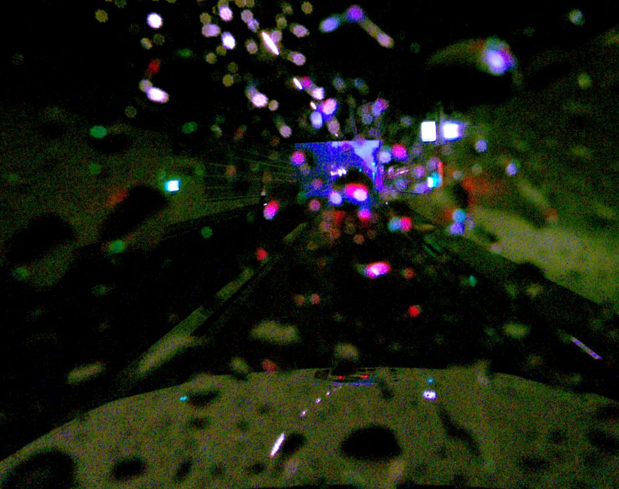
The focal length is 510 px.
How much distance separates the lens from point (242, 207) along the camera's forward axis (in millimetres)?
26049

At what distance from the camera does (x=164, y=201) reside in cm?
1694

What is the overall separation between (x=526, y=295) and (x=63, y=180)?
965 centimetres

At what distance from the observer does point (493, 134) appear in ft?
30.3

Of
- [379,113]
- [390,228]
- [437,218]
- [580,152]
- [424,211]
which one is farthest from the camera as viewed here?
[379,113]

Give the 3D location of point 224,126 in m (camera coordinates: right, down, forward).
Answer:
(-4.00, -5.43, 23.90)

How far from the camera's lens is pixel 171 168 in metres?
17.5

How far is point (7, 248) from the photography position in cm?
973

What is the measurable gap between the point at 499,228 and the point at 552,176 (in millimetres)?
2780

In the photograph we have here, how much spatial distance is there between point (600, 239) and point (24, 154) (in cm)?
991

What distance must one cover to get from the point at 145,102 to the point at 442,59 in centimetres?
891

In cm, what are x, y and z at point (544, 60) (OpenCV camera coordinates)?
(323, -247, 656)

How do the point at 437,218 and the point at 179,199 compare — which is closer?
the point at 437,218

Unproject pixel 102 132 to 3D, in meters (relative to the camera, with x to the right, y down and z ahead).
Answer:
(-5.14, -2.75, 12.92)

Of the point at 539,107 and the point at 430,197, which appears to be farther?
the point at 430,197

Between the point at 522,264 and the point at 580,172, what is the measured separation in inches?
97.5

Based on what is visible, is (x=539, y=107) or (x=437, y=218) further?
(x=437, y=218)

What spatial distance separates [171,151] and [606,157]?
15.0 m

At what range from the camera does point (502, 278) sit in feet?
23.5

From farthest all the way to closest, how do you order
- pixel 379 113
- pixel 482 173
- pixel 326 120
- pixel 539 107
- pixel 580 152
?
pixel 326 120
pixel 379 113
pixel 482 173
pixel 539 107
pixel 580 152

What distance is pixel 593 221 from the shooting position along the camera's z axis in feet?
18.7

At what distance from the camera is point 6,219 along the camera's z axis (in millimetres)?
9648

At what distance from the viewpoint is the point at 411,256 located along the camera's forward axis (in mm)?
9564
